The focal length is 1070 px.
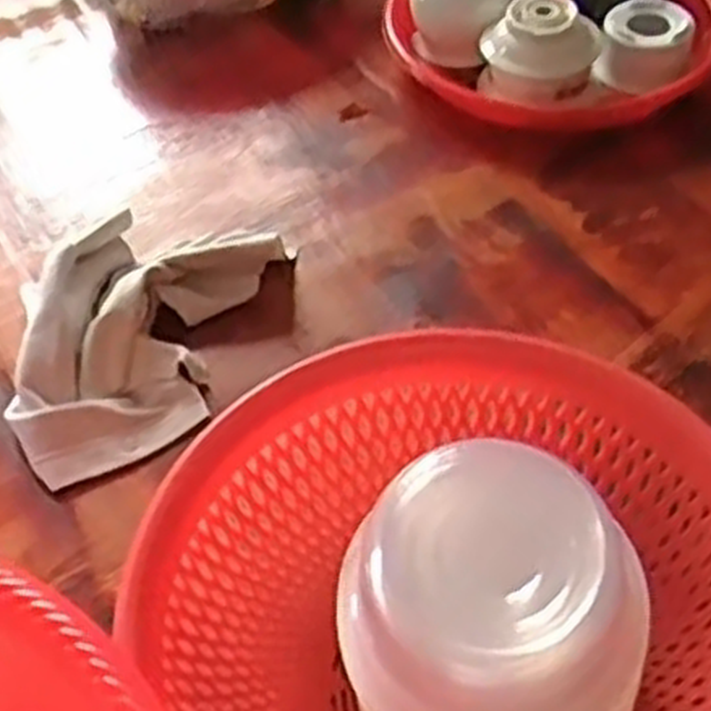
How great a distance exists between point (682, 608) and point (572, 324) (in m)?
0.196

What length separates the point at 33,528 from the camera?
56.2 cm

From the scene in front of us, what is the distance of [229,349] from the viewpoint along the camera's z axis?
0.625 m

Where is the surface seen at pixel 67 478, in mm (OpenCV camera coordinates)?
(-152, 65, 568)

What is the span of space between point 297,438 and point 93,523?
12.8 centimetres

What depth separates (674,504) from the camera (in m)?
0.478

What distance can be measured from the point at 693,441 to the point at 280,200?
346 millimetres

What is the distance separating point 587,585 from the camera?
36.1cm

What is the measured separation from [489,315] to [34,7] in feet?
1.703

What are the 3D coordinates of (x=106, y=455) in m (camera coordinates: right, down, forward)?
(-0.134, 0.054, 0.578)

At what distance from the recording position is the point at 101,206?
73.3cm

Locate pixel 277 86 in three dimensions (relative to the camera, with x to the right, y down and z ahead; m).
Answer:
(-0.059, -0.203, 0.794)

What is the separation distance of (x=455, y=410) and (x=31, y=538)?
23.1 cm

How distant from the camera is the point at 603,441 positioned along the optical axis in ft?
1.624

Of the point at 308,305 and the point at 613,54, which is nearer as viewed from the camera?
the point at 308,305

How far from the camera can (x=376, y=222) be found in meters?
0.684

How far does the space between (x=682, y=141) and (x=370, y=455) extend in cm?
35.6

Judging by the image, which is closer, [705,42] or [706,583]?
[706,583]

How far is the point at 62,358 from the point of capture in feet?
1.937

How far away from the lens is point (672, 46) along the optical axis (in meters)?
0.726

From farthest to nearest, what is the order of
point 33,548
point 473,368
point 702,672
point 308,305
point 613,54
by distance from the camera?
point 613,54
point 308,305
point 33,548
point 473,368
point 702,672

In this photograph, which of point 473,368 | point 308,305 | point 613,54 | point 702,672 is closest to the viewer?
point 702,672

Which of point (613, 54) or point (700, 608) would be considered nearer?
point (700, 608)
